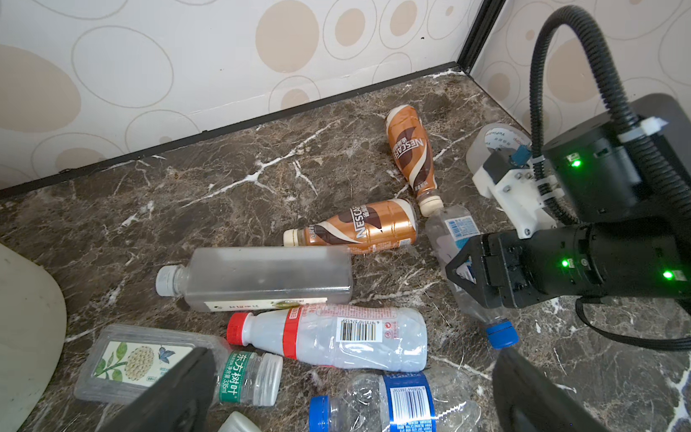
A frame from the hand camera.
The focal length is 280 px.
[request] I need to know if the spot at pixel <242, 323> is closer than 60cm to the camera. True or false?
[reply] True
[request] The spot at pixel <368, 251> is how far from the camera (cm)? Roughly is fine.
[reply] 35cm from the camera.
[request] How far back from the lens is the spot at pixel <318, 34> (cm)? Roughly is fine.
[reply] Looks like 45cm.
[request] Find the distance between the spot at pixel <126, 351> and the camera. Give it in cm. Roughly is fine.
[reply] About 25cm from the camera.
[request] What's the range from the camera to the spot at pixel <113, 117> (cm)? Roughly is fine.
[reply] Around 40cm.
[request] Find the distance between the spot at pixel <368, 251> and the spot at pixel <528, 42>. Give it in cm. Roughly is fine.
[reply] About 53cm apart.
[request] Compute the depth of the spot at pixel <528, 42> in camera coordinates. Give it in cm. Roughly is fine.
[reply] Somewhere near 53cm.
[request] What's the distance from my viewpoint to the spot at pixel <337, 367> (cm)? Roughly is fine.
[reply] Its depth is about 29cm.
